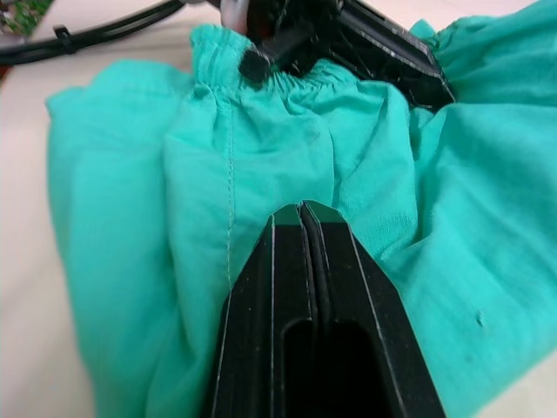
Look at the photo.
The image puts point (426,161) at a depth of 125 millimetres.
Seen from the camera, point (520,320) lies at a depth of 76 millimetres.
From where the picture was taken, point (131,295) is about 83 millimetres away.
